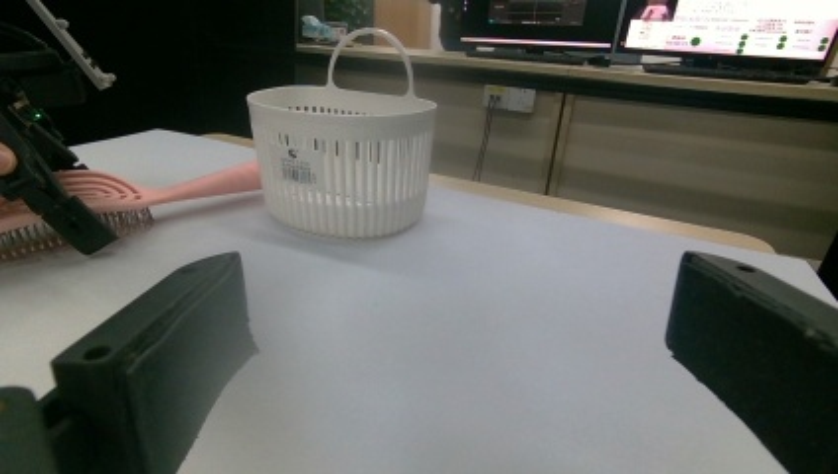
What's the length of the vector from the basket @ x=344, y=141 to the brush @ x=121, y=202? Report lengths in cm.
18.7 cm.
Which is the more faraway one, the handle @ x=376, y=32 or the basket?
The handle.
How wide should I open the fingers to get around the basket? Report lengths in cm.
14.1 cm.
